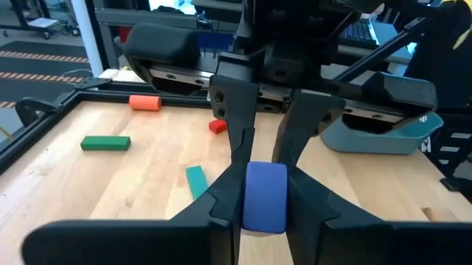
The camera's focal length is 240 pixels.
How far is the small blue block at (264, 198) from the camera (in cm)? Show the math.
True size ≈ 2.4 cm
Endpoints: (263, 232), (267, 162)
Size in the image = √((267 - 263)² + (232 - 162)²) = 70 px
Distance = focal length × true size / size in the image = 240 × 2.4 / 70 = 8.2 cm
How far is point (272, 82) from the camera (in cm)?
15.6
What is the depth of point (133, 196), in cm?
33.7
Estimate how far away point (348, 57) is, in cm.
85.4
